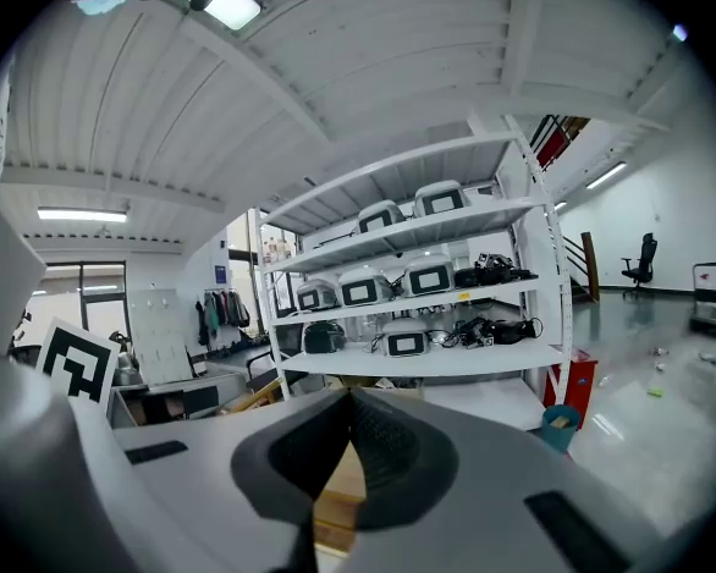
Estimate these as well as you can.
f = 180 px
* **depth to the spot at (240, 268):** 4.8 m
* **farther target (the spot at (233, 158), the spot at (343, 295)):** the spot at (233, 158)
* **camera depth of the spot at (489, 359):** 0.9 m
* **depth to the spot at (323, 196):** 1.3 m
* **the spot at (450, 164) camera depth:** 1.1 m
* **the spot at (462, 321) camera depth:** 1.3 m
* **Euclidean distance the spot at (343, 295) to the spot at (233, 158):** 2.0 m
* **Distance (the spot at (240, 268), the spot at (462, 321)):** 5.5 m
